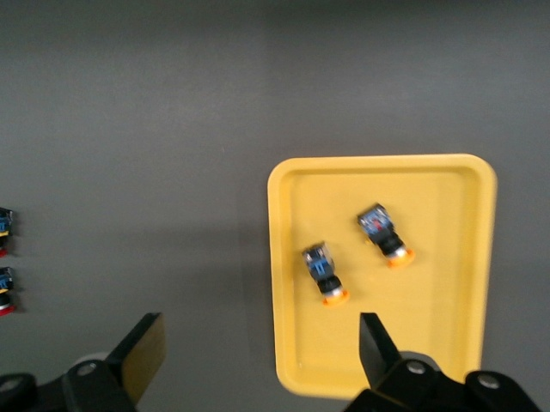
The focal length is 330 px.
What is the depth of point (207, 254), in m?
0.487
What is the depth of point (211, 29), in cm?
42.4
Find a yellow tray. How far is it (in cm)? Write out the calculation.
Pixel: (438, 196)
Edges: (272, 279), (488, 273)
Size in pixels = √((488 − 272)² + (279 − 273)²) = 216 px
Physical size ≈ 26.6 cm
Distance from the camera = focal length × physical size ÷ size in pixels = 330 × 26.6 ÷ 216 = 40.6 cm
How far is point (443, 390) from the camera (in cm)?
9.8
